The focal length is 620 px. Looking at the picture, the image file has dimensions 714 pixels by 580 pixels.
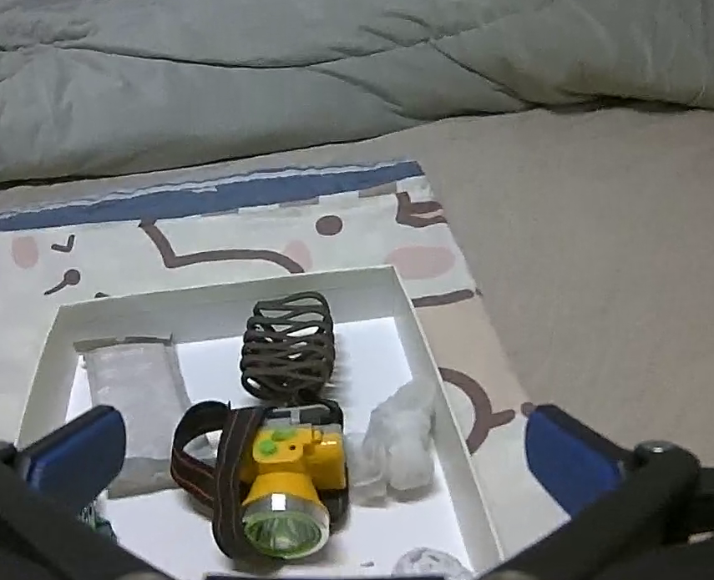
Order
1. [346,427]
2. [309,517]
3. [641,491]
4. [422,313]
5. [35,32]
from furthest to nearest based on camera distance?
[35,32] → [422,313] → [346,427] → [309,517] → [641,491]

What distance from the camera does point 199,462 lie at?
1.118 ft

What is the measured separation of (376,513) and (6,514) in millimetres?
314

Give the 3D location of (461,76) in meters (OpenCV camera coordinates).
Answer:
(0.135, -0.270, 0.753)

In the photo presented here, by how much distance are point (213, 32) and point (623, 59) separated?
1.792 ft

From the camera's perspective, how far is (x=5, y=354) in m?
0.464

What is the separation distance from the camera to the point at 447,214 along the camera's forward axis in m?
0.612

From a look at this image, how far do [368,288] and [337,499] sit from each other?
17.4 centimetres

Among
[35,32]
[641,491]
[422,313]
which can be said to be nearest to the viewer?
[641,491]

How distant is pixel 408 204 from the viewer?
58.4 centimetres

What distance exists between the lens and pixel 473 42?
73.7 centimetres

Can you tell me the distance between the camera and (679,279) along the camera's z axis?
20.56 inches

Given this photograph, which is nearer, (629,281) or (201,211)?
(629,281)

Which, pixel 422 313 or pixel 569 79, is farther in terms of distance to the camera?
pixel 569 79

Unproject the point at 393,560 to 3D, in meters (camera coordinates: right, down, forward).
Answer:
(0.022, 0.154, 0.331)

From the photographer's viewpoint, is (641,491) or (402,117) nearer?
(641,491)

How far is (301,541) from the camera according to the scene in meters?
0.320

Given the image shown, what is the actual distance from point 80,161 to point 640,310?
0.636 m

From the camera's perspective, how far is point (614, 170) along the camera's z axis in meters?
0.672

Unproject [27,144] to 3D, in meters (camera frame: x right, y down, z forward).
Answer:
(-0.406, -0.176, 0.677)

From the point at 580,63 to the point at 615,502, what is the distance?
2.614ft

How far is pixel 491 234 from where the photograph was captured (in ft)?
1.925

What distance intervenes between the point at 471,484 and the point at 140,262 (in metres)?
0.358
